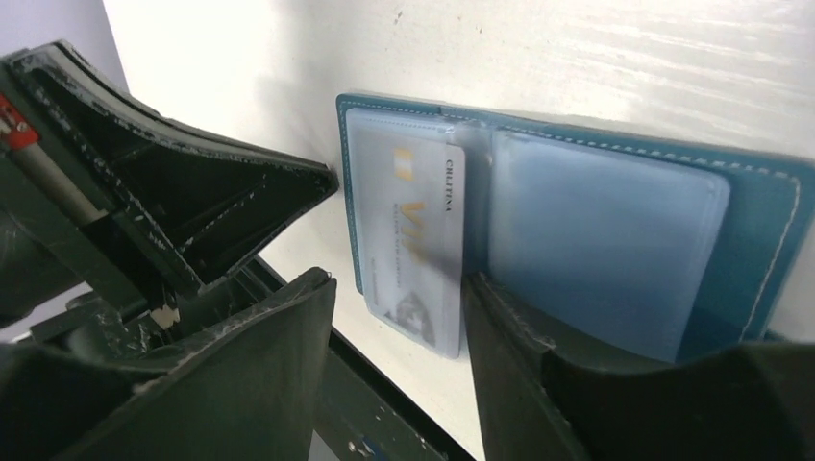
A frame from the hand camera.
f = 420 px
Measured left/right from the fingertips, the card holder at (751, 220) sits 77 mm to the right.
The gap between the jaw tips and the silvery credit card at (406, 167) is about 41 mm.
